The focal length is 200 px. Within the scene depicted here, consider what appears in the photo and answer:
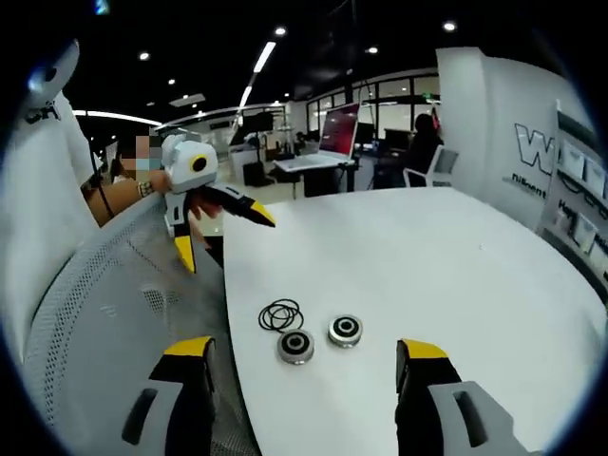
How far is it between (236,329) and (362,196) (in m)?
0.550

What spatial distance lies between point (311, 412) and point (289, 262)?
0.249 m

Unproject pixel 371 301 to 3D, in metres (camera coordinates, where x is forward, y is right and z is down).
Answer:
(0.268, 0.093, 0.087)

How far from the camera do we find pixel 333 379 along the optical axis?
176 mm

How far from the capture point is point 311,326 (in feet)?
0.789

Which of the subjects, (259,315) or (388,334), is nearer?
(388,334)

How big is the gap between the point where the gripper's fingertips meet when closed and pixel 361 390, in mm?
114

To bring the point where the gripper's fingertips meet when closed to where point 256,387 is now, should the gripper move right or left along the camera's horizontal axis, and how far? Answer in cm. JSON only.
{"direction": "left", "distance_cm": 5.9}

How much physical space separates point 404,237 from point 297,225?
0.246 meters

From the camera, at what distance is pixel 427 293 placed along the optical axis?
10.50 inches

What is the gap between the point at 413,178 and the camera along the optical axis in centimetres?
133.3

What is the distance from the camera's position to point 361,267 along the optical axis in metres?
0.333

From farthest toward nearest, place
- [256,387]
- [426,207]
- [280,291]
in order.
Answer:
[426,207] > [280,291] > [256,387]

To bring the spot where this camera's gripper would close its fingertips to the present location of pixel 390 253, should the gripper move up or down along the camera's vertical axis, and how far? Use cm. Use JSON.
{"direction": "up", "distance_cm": 3.7}

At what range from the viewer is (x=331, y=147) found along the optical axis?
0.757 metres

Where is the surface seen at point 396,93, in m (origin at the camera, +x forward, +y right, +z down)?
(2.193, 1.344, -2.199)

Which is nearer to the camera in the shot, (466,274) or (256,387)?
(256,387)

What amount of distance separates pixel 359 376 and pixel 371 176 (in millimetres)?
1684

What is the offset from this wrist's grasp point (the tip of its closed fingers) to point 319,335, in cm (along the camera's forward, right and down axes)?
(10.2, 1.2, 5.5)

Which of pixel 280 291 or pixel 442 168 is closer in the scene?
pixel 280 291

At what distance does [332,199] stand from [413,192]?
1.111ft

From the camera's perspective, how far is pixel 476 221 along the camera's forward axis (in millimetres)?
461

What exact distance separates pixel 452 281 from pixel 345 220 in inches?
11.30

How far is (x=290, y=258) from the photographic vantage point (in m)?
0.364

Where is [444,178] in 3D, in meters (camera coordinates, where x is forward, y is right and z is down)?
(1.290, 1.105, -0.502)

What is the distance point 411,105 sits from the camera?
2040mm

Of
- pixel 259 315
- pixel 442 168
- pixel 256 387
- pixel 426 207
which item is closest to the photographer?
pixel 256 387
